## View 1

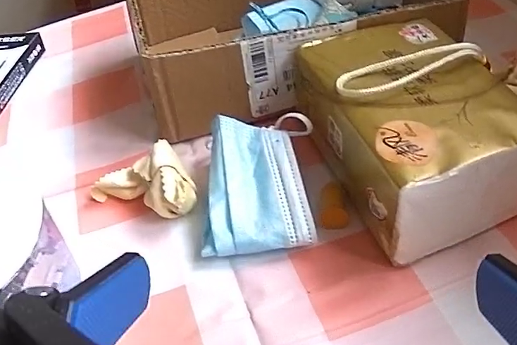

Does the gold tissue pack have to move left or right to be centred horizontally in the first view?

left

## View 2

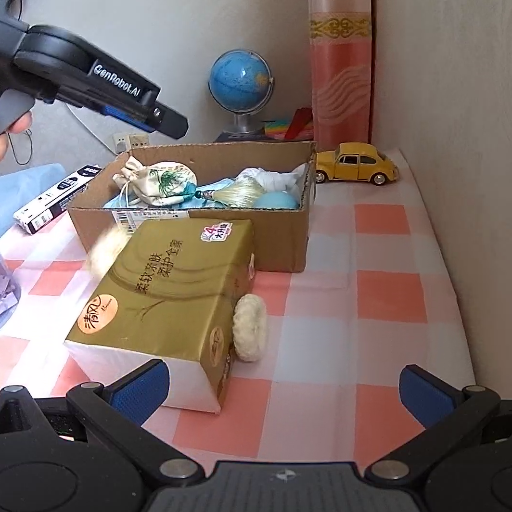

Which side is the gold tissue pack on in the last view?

left

